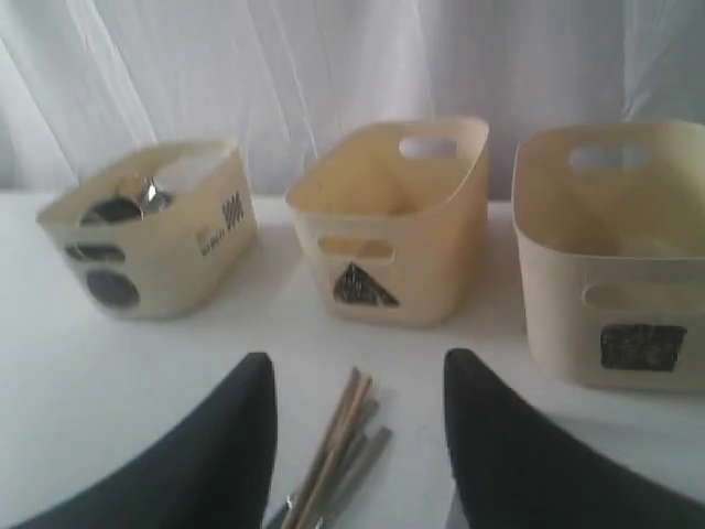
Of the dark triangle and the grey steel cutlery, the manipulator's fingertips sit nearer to the grey steel cutlery.
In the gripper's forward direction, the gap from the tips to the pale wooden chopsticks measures 257 millimeters.
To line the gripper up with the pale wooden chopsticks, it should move 9 millimeters left and 231 millimeters down.
